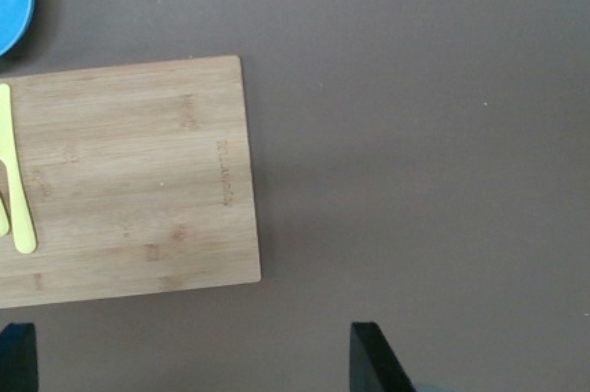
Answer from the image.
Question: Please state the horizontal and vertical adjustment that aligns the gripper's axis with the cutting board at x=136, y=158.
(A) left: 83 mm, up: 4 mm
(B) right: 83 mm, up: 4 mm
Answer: (A) left: 83 mm, up: 4 mm

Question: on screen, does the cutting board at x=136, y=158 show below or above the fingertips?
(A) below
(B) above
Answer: (B) above

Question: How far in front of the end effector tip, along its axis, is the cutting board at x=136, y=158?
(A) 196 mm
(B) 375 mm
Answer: (B) 375 mm

